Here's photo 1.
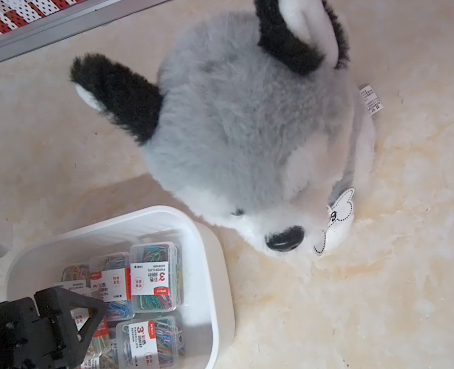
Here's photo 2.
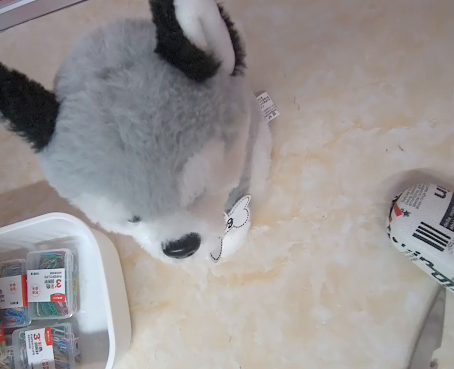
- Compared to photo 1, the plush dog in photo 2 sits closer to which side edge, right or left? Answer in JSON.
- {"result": "left"}
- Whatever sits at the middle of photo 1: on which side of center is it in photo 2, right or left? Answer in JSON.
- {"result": "left"}
